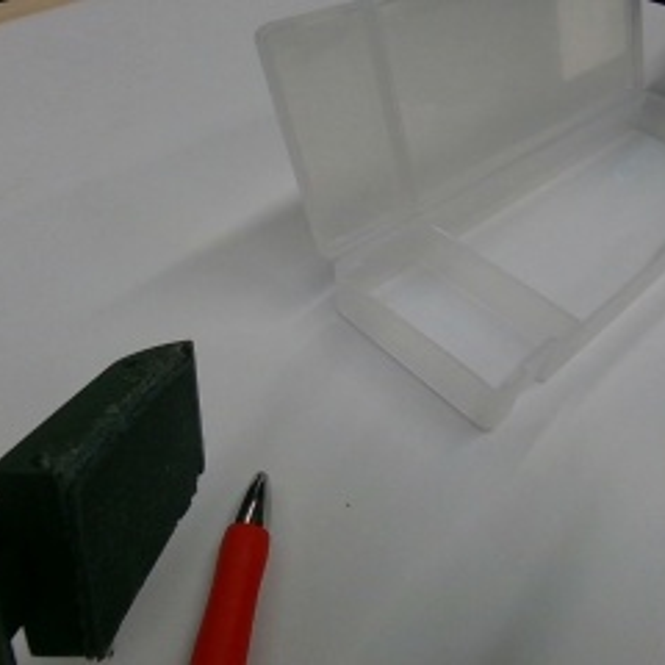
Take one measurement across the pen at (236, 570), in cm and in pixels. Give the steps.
Actual size ≈ 1.0 cm
Edge pixels: (217, 565), (260, 576)
Size in the image = √((260 - 217)² + (576 - 565)²) = 44 px
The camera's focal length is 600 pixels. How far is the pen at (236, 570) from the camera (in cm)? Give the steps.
Depth = focal length × actual size / size in the image = 600 × 1.0 / 44 = 13.6 cm
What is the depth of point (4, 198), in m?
0.246
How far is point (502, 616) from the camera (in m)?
0.147
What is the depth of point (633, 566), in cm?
15.7
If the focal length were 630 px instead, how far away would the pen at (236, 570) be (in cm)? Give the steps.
Depth = focal length × actual size / size in the image = 630 × 1.0 / 44 = 14.3 cm
